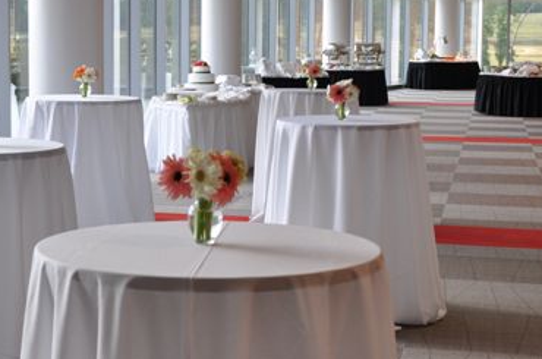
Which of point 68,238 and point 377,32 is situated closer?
point 68,238

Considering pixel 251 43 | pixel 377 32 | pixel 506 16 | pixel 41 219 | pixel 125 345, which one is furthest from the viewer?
pixel 506 16

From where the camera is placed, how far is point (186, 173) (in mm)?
2602

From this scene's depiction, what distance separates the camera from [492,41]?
1293 inches

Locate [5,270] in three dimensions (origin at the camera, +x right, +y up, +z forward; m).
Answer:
(-0.91, -0.31, 3.60)

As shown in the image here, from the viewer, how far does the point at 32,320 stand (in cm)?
253

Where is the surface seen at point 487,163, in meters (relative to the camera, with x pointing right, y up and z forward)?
(2.30, 0.17, 11.35)

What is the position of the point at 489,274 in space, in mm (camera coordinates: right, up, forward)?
(1240, -538, 6069)

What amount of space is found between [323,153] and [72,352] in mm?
2745

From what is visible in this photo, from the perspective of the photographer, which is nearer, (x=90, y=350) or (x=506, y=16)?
(x=90, y=350)

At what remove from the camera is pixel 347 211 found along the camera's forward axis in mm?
4932

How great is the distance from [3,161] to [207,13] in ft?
37.7

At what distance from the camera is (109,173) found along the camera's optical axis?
6.58 metres

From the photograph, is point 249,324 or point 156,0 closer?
point 249,324

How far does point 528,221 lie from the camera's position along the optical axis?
782 cm

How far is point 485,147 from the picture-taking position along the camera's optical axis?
13.0 m

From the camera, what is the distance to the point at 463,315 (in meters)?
5.16

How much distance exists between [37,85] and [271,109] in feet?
7.28

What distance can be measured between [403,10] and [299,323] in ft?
90.0

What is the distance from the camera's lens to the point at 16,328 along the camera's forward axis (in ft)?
11.9

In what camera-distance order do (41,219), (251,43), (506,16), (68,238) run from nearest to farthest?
1. (68,238)
2. (41,219)
3. (251,43)
4. (506,16)

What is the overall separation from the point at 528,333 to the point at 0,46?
5.89 meters

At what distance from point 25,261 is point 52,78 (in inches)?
211
